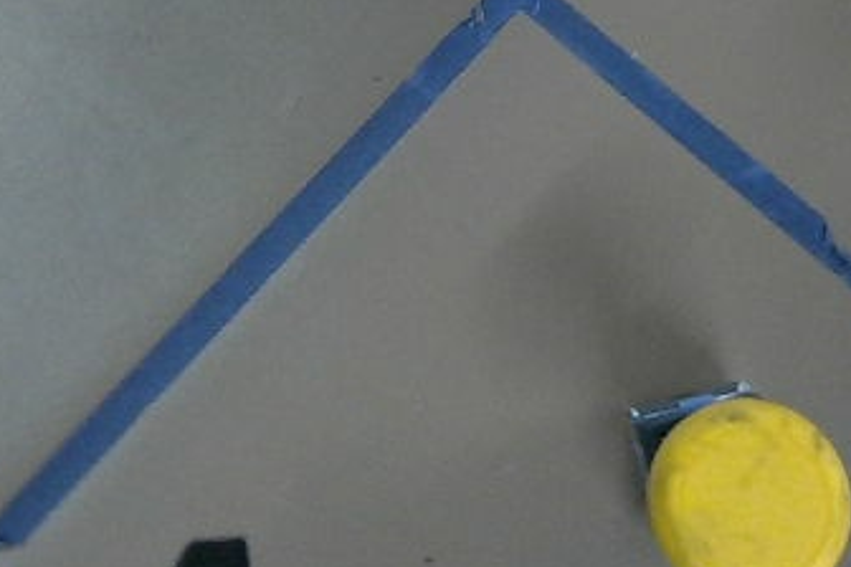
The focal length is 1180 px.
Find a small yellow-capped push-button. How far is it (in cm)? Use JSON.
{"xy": [748, 479], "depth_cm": 24.5}
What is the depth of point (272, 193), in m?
0.314
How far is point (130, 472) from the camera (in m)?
0.302
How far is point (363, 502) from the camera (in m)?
0.299
